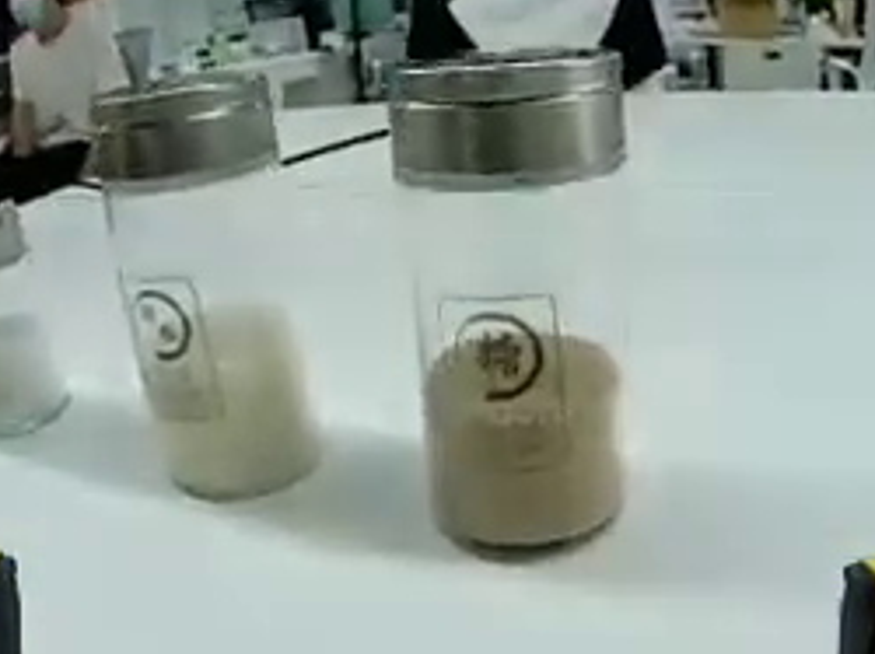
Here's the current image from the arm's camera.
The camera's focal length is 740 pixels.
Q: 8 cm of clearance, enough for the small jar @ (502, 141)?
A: Yes.
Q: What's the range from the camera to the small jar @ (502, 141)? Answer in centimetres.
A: 14.3
